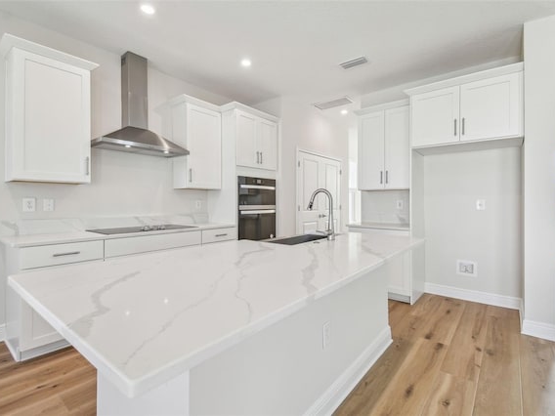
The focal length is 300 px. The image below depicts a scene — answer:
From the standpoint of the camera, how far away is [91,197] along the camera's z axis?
2.96 m

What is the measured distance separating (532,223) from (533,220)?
3 cm

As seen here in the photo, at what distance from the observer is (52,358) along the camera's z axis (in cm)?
221

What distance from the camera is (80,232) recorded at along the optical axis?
2.72m

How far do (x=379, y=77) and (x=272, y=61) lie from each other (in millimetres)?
1330

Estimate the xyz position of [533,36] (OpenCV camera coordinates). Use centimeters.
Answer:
(215, -143, 249)

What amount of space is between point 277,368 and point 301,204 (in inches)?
142

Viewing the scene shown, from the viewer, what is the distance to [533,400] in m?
1.66

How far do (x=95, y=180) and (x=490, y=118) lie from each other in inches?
150

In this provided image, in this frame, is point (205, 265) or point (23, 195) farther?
point (23, 195)

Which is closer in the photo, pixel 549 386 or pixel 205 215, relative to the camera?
pixel 549 386

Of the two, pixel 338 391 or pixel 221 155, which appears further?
pixel 221 155

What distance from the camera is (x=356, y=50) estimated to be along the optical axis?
3.02 m

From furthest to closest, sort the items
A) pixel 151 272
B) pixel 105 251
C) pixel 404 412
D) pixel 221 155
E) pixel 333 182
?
pixel 333 182 → pixel 221 155 → pixel 105 251 → pixel 404 412 → pixel 151 272

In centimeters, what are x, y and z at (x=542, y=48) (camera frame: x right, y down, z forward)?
(220, -133, 247)

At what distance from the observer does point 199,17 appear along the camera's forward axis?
99.4 inches

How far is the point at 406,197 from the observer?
3.77 meters

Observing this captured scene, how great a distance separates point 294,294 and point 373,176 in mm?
3142

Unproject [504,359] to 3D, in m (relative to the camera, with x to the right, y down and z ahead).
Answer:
(1.59, 1.07, 2.09)

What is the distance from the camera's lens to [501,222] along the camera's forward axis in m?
3.17

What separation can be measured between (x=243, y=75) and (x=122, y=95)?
1359mm

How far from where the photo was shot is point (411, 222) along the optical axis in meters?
3.31

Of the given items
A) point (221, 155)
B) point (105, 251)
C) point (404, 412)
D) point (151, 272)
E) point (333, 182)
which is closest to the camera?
point (151, 272)
